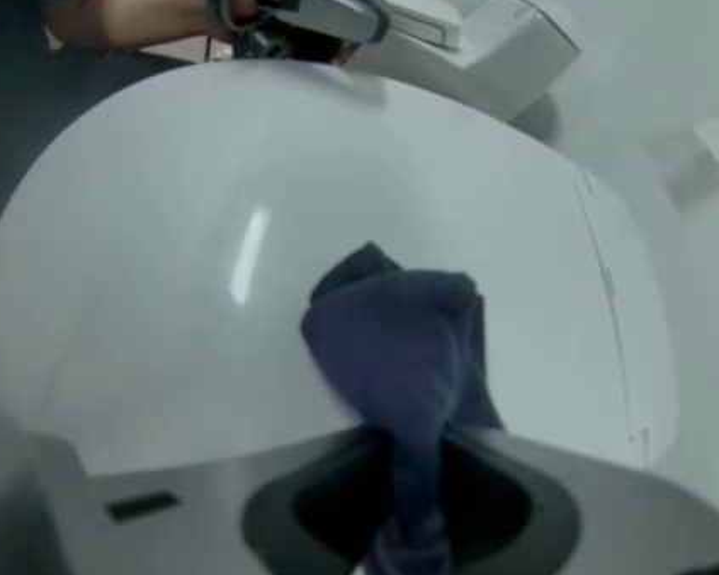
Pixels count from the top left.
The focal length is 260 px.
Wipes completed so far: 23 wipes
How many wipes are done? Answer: 23 wipes
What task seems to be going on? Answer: A gripper seems to be wiping a glossy white surface with a cloth.
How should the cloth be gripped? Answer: Firmly, with a loose end free
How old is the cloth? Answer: The photo can't tell how old the cloth is.
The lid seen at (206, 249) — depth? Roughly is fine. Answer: 12 cm
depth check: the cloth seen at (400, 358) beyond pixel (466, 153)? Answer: no
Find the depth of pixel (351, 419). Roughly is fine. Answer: 11 cm
